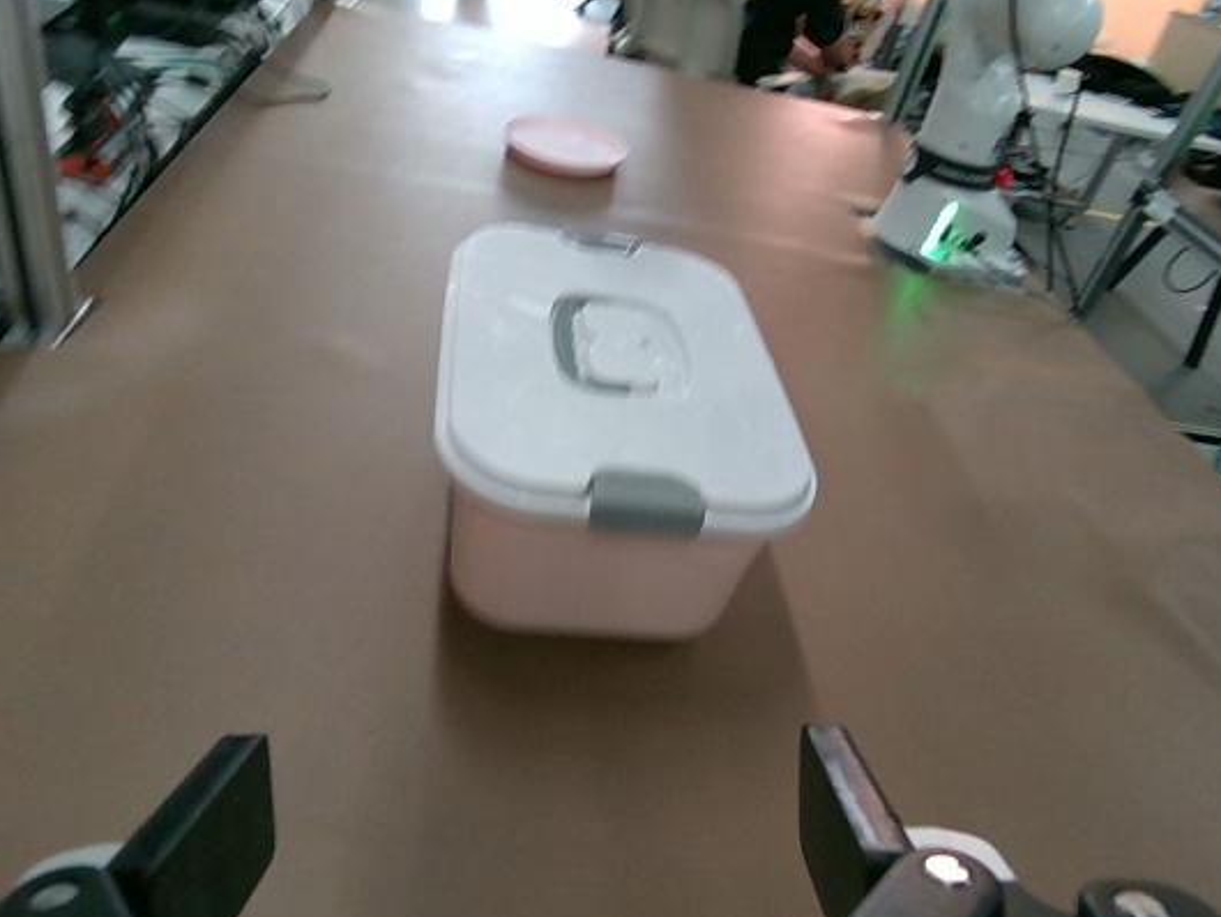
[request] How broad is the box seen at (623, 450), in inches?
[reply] About 9.0 in
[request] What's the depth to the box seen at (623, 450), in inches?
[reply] About 20.5 in
